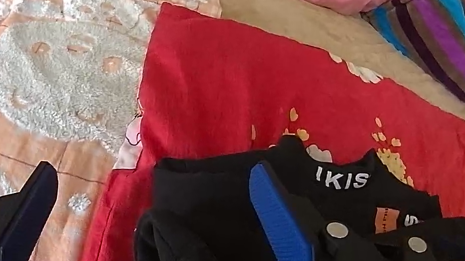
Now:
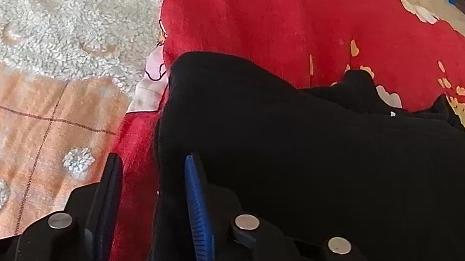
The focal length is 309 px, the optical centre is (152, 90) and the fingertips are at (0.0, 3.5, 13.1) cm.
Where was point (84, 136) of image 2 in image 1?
[82, 185]
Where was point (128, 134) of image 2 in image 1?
[114, 185]
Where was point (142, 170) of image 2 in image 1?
[125, 211]
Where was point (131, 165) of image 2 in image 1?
[118, 206]
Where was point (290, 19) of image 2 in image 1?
[240, 96]
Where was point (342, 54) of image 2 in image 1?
[282, 120]
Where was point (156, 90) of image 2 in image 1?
[134, 153]
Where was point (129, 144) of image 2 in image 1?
[115, 192]
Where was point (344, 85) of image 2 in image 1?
[278, 149]
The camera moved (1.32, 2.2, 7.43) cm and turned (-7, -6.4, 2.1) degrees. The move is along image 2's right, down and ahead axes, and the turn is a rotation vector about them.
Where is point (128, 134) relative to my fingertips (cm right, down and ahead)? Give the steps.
Same point in image 1: (114, 185)
Lens distortion: small
Corrected for the turn = (114, 185) rotated by (7, 6.4, -2.1) degrees = (152, 145)
Parallax in x = 152 − 128 = 24 px
Pixels from centre = 152 − 152 = 0 px
Depth = (focal length × move right − pixels from centre × move ahead) / parallax = (309 × 1.32 − 0 × 7.43) / 24 = (407.88 − 0) / 24 = 407.88 / 24 = 17.0 cm
Right of the camera = (x − centre x) × depth / focal length = (128 − 152) × 17.0 / 309 = -1.3 cm
Down from the camera = (y − centre y) × depth / focal length = (134 − 90) × 17.0 / 309 = 2.4 cm
From the fingertips = (right, down, depth) − fingertips = (-1.3, 2.4, 17.0) − (0.0, 3.5, 13.1) = (-1.3, -1.1, 3.9) cm
Between the fingers? no
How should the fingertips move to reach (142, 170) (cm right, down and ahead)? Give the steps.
Same point in image 1: (125, 211)
Lens distortion: too large to triangulate
Depth by eye ≈ 15.6 cm
Right of the camera ≈ -0.5 cm
Down from the camera ≈ 4.2 cm
From the fingertips = (right, down, depth) − fingertips = (-0.5, 4.2, 15.6) − (0.0, 3.5, 13.1) = (-0.5, 0.7, 2.5) cm
Between the fingers? no
